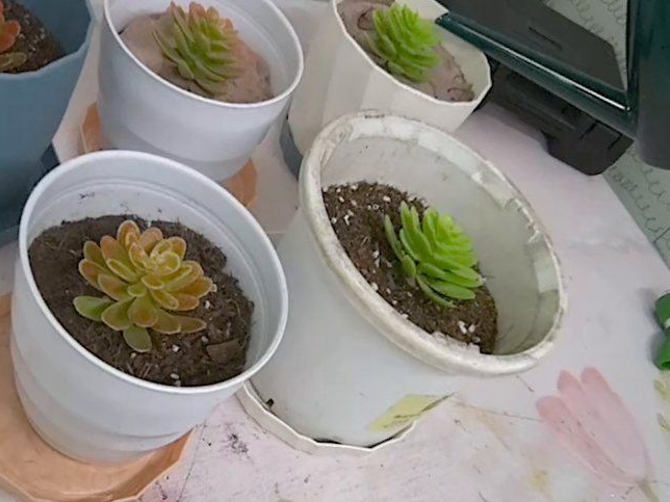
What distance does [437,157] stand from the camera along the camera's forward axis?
46.0 centimetres

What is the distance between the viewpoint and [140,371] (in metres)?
0.310

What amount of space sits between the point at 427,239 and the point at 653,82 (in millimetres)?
241

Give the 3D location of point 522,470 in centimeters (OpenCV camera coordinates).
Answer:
(13.3, 15.2, 52.4)

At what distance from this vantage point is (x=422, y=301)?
1.348ft

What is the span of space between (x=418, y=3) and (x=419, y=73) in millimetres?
79

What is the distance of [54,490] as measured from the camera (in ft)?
1.132

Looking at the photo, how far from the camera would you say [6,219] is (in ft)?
1.356

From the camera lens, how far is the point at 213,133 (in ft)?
1.384

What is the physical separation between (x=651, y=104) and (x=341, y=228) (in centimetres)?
27.8

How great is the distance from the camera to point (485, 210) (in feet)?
1.518

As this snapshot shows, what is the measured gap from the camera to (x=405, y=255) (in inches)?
16.28

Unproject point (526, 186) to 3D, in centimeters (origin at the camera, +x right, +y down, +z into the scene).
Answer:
(19.3, -5.9, 76.7)

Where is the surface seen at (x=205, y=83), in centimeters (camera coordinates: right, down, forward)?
(-8.5, -9.8, 44.5)

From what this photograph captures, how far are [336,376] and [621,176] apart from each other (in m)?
0.669

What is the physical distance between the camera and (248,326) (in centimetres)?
36.1

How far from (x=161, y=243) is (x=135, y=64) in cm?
11.9
